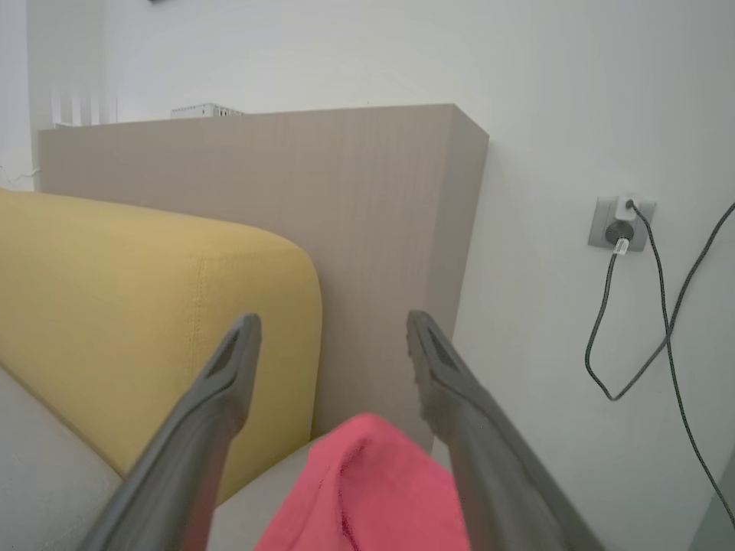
Point to a beige panel. Don't guess: give can't see it if it isn't shown.
Answer: (338, 214)
Locate the wall socket with one point. Don't guess: give can't see it if it isn't shown.
Answer: (622, 223)
